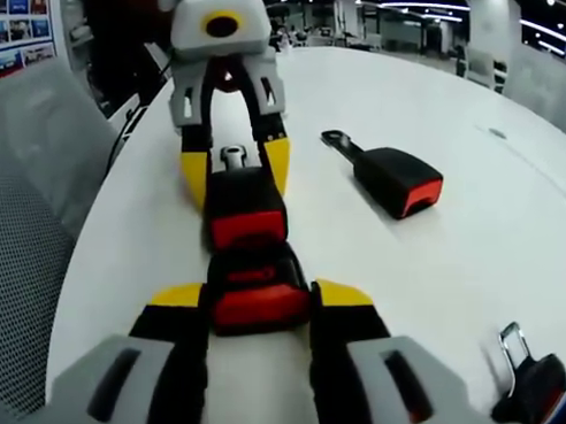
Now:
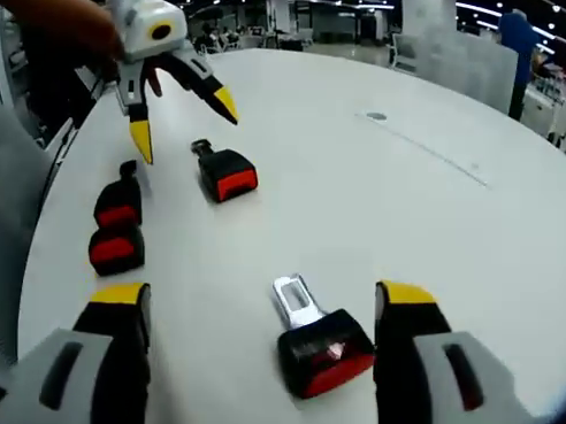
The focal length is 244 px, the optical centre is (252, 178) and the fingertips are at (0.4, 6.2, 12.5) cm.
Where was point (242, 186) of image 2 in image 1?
[424, 200]
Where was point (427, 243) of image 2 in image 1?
out of view
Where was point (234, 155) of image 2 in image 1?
[409, 157]
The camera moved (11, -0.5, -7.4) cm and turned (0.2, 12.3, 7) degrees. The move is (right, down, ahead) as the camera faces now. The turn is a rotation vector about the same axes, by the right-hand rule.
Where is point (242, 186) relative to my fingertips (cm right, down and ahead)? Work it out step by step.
In image 1: (424, 200)
Lens distortion: too large to triangulate
Depth ≈ 25.4 cm
Right of the camera = (x − centre x) × depth / focal length = (242 − 252) × 25.4 / 244 = -1.0 cm
Down from the camera = (y − centre y) × depth / focal length = (186 − 178) × 25.4 / 244 = 0.8 cm
Offset = (right, down, depth) − fingertips = (-1.0, 0.8, 25.4) − (0.4, 6.2, 12.5) = (-1.4, -5.4, 12.9) cm
Is that point where the fingertips would close? no
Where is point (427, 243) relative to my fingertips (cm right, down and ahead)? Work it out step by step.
In image 1: out of view, so can't triangulate
Depth ≈ 17.7 cm
Right of the camera ≈ 16.2 cm
Down from the camera ≈ 6.0 cm
Offset = (right, down, depth) − fingertips = (16.2, 6.0, 17.7) − (0.4, 6.2, 12.5) = (15.8, -0.2, 5.2) cm
Is that point where the fingertips would close? no
